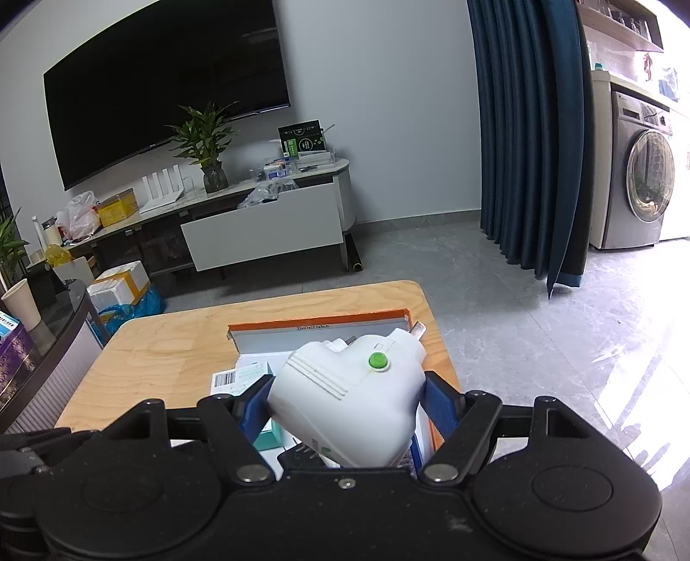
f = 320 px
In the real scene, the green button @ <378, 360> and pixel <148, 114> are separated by 166.6 cm, point to point.
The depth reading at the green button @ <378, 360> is 11.9 cm.
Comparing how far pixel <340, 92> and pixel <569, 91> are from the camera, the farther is pixel <340, 92>.
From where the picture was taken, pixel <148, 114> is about 112.4 cm away.
